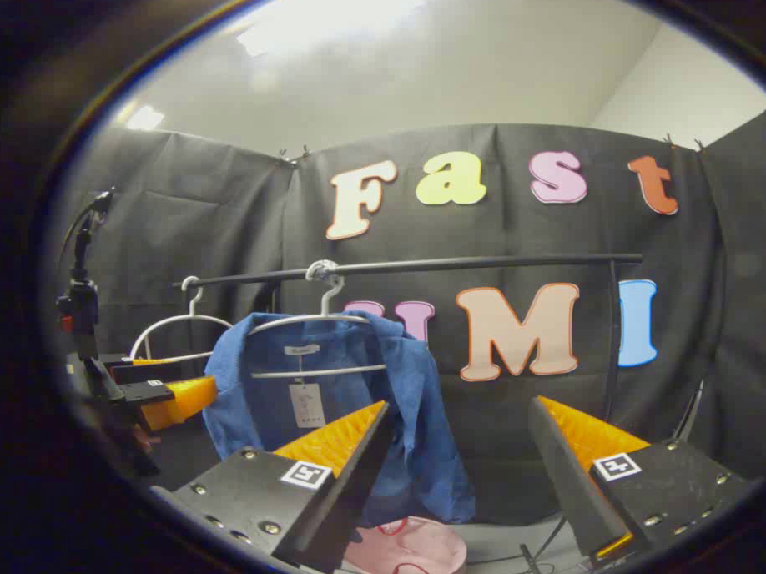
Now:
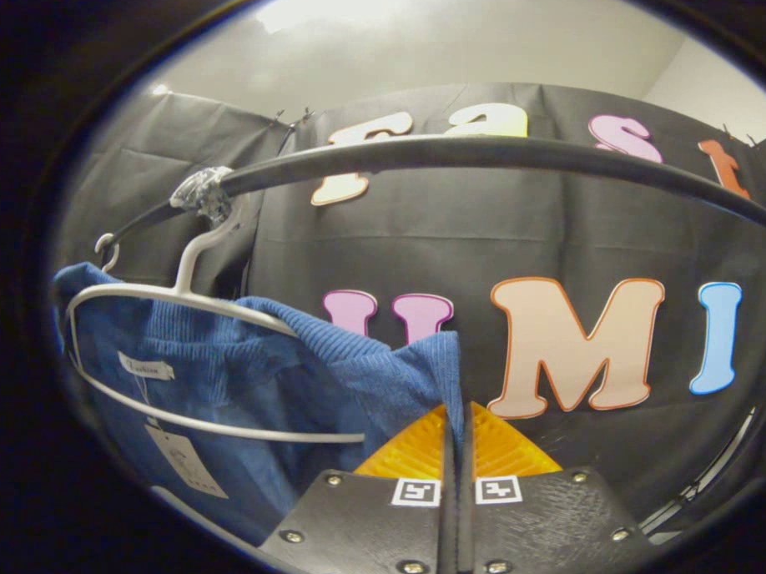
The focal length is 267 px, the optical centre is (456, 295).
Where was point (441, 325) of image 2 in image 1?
[427, 321]
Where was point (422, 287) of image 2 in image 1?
[413, 296]
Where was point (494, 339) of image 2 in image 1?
[461, 328]
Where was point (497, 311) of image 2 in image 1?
[462, 310]
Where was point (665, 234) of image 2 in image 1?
[583, 249]
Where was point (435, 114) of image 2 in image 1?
[414, 161]
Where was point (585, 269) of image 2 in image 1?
[519, 278]
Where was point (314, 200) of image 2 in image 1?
[329, 235]
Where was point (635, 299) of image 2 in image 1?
[554, 297]
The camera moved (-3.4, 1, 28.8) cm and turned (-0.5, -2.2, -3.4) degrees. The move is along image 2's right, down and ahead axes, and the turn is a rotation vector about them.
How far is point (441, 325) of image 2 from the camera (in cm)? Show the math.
Match in image 1: (427, 321)
Lens distortion: small
With the camera's turn undone = (427, 321) rotated by (0.5, 2.2, 3.4) degrees = (436, 317)
Disparity in y = 317 - 325 = -8 px, too small to triangulate
Depth by eye ≈ 51.4 cm
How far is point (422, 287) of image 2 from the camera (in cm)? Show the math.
Match in image 1: (413, 296)
Lens distortion: small
With the camera's turn undone = (413, 296) rotated by (0.5, 2.2, 3.4) degrees = (424, 291)
Disparity in y = 291 - 287 = 4 px, too small to triangulate
Depth by eye ≈ 53.0 cm
